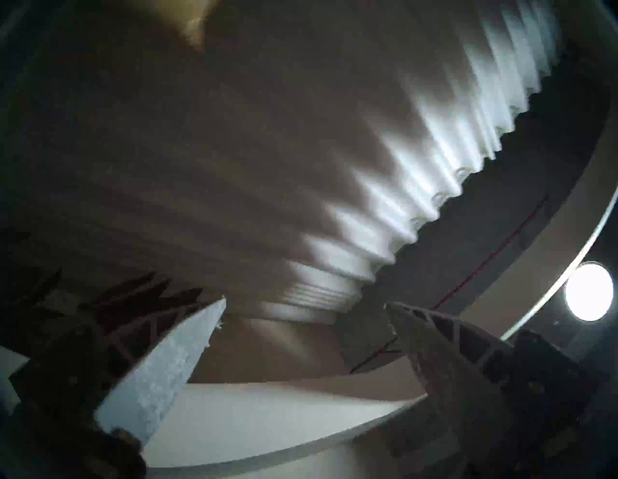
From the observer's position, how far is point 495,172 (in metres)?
2.486

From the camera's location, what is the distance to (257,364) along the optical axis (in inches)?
56.69

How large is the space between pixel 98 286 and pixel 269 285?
934 mm

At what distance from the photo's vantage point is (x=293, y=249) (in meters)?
1.375

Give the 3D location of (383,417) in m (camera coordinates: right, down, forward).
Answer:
(0.365, 0.838, 0.982)

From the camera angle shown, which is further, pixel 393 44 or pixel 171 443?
pixel 393 44

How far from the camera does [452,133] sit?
128.2 cm

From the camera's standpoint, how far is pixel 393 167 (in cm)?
128.3

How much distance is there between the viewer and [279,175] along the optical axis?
1.053 m

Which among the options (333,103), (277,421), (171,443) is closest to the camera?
(171,443)

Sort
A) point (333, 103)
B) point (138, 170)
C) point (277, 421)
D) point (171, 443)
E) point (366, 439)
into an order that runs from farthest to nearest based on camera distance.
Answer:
point (366, 439)
point (333, 103)
point (138, 170)
point (277, 421)
point (171, 443)

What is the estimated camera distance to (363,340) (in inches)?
95.30

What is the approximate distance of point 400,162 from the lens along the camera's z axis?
1283 mm

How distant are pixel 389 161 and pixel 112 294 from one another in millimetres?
1463

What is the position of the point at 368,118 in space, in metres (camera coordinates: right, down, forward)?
(0.289, -0.548, 1.036)

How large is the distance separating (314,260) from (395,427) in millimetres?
2074

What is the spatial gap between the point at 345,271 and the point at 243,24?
4.934ft

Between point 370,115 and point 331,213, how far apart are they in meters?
0.547

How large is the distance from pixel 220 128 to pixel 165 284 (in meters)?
0.792

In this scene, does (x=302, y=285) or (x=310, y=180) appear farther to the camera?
(x=302, y=285)

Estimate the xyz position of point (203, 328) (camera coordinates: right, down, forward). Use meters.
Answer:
(-0.042, 0.037, 0.093)

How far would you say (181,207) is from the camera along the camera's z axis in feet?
3.105
